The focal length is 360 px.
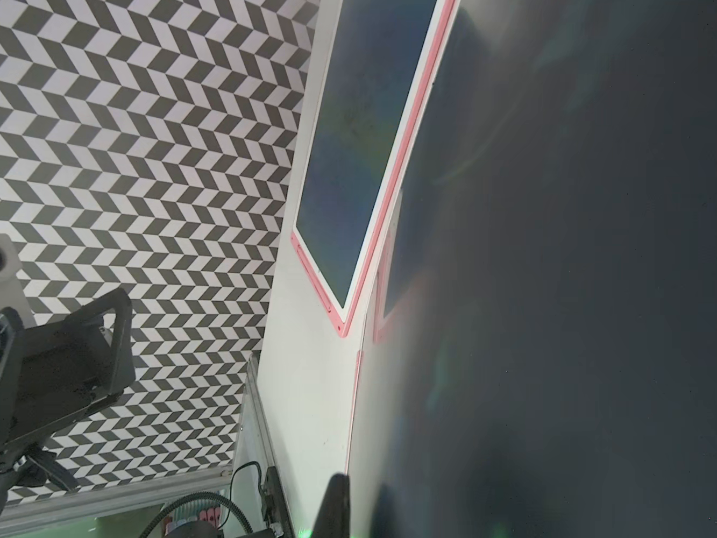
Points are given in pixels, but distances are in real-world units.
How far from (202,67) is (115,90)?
110mm

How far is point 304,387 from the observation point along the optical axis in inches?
16.15

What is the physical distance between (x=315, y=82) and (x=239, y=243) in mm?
284

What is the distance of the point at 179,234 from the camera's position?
1.790 ft

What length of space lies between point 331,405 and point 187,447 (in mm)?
588

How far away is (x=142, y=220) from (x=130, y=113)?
0.14 meters

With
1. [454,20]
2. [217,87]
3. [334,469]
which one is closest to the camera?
[454,20]

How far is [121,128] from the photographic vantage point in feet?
1.46

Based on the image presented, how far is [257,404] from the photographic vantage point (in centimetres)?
58.6

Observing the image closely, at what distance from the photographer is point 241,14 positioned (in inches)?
17.44

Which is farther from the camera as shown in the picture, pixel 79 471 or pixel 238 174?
pixel 79 471

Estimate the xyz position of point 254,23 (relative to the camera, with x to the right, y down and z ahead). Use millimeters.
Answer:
(-136, -296, 455)

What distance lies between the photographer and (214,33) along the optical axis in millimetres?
441

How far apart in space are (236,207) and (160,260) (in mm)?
146

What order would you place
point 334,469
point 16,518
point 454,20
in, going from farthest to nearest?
point 16,518 > point 334,469 > point 454,20

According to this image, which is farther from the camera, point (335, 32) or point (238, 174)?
point (238, 174)

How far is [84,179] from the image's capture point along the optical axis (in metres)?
0.45

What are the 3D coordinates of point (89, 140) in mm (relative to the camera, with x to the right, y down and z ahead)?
(-347, -153, 433)

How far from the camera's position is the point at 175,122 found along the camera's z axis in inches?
18.42

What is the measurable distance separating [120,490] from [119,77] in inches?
28.76

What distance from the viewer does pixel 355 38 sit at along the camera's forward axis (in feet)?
1.08

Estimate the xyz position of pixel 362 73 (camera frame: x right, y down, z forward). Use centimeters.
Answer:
(0.2, -15.7, 31.2)

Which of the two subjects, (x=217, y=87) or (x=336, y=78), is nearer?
(x=336, y=78)
